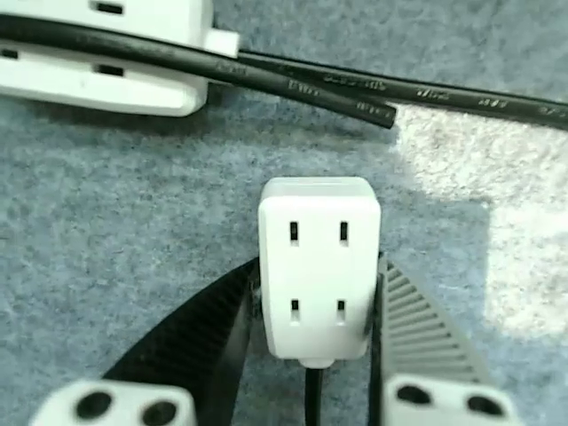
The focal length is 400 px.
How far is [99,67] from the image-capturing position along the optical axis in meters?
0.086

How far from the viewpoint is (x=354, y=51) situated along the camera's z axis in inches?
3.82

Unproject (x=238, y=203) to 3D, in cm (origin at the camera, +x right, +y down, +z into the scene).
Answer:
(-1.3, -0.3, 11.4)

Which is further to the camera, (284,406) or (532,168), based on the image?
(284,406)

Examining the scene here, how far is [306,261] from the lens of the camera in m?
0.102

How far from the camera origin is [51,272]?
0.129 meters

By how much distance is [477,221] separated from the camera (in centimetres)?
11.1

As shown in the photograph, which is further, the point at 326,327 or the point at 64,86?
the point at 326,327

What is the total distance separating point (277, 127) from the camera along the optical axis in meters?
0.105

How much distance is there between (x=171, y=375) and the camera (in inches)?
3.22

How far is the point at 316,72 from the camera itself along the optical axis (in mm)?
96

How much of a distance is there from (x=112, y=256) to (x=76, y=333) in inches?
1.38

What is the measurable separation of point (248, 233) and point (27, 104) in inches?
2.74

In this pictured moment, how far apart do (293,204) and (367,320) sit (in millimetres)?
40

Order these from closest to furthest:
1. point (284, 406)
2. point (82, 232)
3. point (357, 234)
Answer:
point (357, 234)
point (82, 232)
point (284, 406)

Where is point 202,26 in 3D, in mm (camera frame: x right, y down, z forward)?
(-17, -39, 84)

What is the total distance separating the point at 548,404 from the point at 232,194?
12.7 centimetres

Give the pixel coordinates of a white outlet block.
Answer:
(319, 226)
